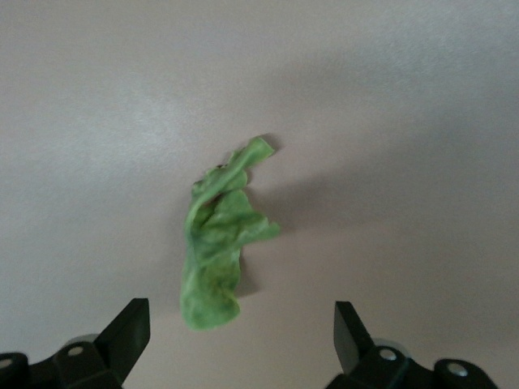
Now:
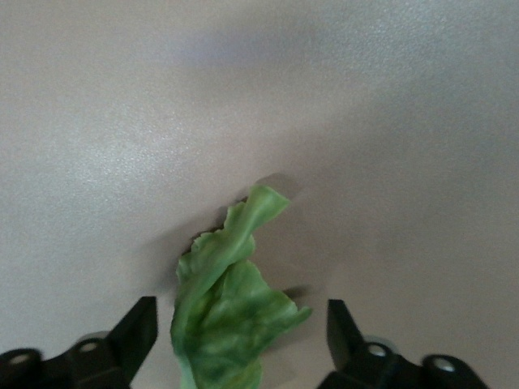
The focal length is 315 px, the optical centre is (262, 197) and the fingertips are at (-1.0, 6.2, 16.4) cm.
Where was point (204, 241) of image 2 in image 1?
[212, 172]
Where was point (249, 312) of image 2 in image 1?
[236, 221]
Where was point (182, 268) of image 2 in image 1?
[194, 189]
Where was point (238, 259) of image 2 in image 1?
[234, 187]
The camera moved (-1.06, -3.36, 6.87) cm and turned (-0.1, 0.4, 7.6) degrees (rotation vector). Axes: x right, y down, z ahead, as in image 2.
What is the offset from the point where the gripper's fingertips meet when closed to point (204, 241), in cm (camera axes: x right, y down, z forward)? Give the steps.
Same point in image 1: (212, 172)
Lens distortion: small
Corrected for the turn = (212, 172) rotated by (0.1, -0.4, -7.6) degrees = (207, 178)
Shift in y = 178 − 241 = -63 px
Pixels from centre = 178 − 197 = -19 px
Depth = (focal length × move down − pixels from centre × move ahead) ÷ shift = (315 × (-3.36) − (-19) × 6.87) ÷ (-63) = (-1058.4 − (-130.53)) ÷ (-63) = -927.87 ÷ (-63) = 14.7 cm
Right of the camera = (x − centre x) × depth ÷ focal length = (204 − 262) × 14.7 ÷ 315 = -2.7 cm
Down from the camera = (y − centre y) × depth ÷ focal length = (241 − 197) × 14.7 ÷ 315 = 2.1 cm
Offset = (right, down, depth) − fingertips = (-2.7, 2.1, 14.7) − (-1.0, 6.2, 16.4) = (-1.7, -4.1, -1.7) cm
Between the fingers? no
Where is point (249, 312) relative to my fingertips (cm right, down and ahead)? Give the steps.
Same point in image 1: (236, 221)
Lens distortion: small
Corrected for the turn = (236, 221) rotated by (0.1, -0.4, -7.6) degrees = (237, 224)
Shift in y = 224 − 312 = -88 px
Pixels from centre = 224 − 197 = 27 px
Depth = (focal length × move down − pixels from centre × move ahead) ÷ shift = (315 × (-3.36) − 27 × 6.87) ÷ (-88) = (-1058.4 − 185.49) ÷ (-88) = -1243.89 ÷ (-88) = 14.1 cm
Right of the camera = (x − centre x) × depth ÷ focal length = (249 − 262) × 14.1 ÷ 315 = -0.6 cm
Down from the camera = (y − centre y) × depth ÷ focal length = (312 − 197) × 14.1 ÷ 315 = 5.1 cm
Offset = (right, down, depth) − fingertips = (-0.6, 5.1, 14.1) − (-1.0, 6.2, 16.4) = (0.4, -1.1, -2.3) cm
Between the fingers? maybe
